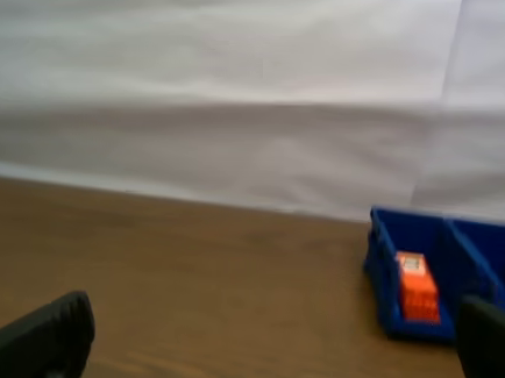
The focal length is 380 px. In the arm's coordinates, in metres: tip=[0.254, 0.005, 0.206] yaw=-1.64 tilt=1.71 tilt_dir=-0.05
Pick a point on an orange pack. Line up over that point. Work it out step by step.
Orange pack: at (415, 287)
Where the gripper would land: below the image
Gap right in the image ≈ 0.163 m
Gap up in the image ≈ 0.280 m
Image right, in the arm's axes = (cos(yaw), sin(yaw)) = (cos(-1.64), sin(-1.64)) = (-0.069, -0.998)
Image up, in the arm's axes = (-sin(yaw), cos(yaw)) = (0.998, -0.069)
Move = gap right × image right + gap up × image up = 0.163 × (-0.069, -0.998) + 0.280 × (0.998, -0.069) = (0.268, -0.182) m
Goal = tip + move = (0.254, 0.005) + (0.268, -0.182) = (0.522, -0.177) m
Length of the move = √(0.268² + (-0.182)²) = 0.324 m
Already lined up (within 0.02 m)? 0.324 ≥ 0.02, so no
